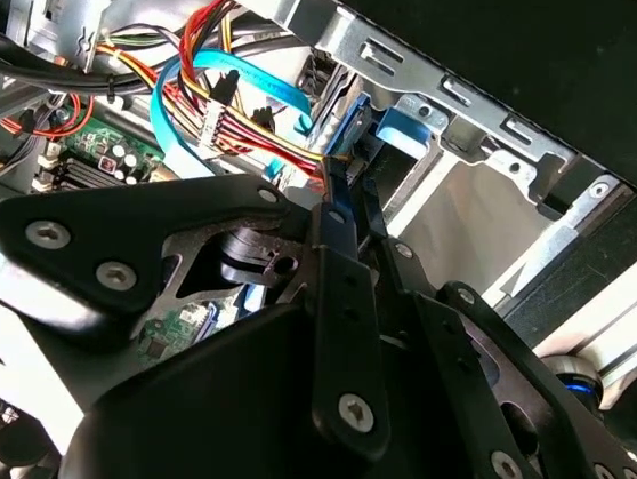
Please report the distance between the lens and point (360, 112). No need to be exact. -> Its depth is about 15 centimetres.
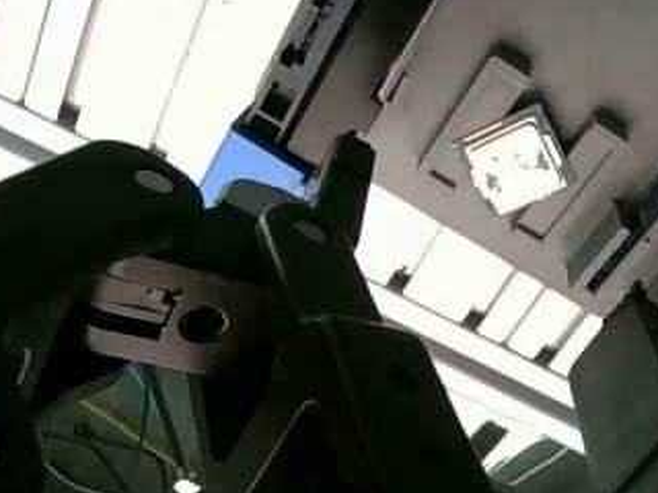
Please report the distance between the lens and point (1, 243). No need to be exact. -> Its depth is about 9 centimetres.
